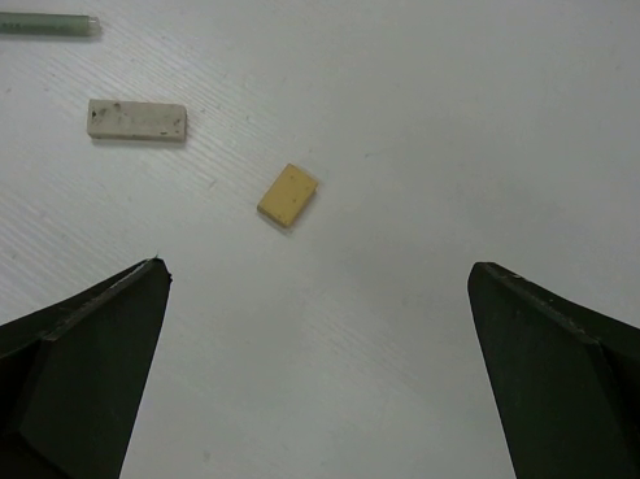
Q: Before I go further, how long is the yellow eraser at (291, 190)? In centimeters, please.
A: 3.4 centimeters
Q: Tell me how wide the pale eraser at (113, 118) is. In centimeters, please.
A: 2.1 centimeters
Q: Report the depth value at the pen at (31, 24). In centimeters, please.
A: 29.9 centimeters
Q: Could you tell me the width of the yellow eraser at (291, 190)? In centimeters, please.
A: 2.2 centimeters
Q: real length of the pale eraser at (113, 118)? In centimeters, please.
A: 5.3 centimeters
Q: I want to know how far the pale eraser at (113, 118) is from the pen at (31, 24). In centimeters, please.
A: 8.0 centimeters
